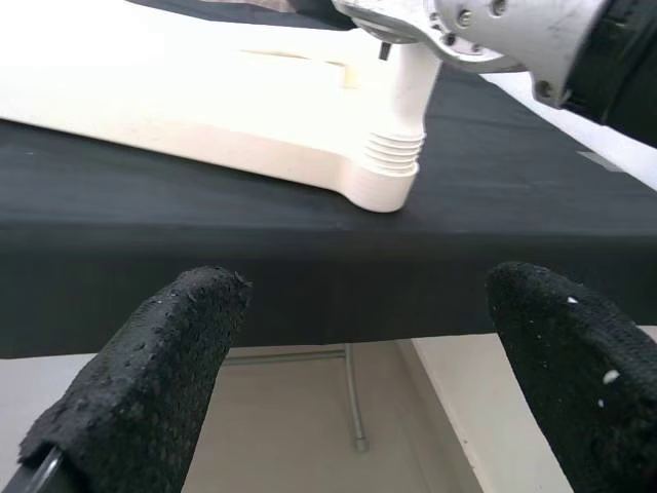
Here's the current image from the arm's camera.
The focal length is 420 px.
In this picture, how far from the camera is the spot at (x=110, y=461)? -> 5.4 cm.
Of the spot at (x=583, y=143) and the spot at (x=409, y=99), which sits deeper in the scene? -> The spot at (x=583, y=143).
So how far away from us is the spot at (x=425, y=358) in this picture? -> 94.8 cm.
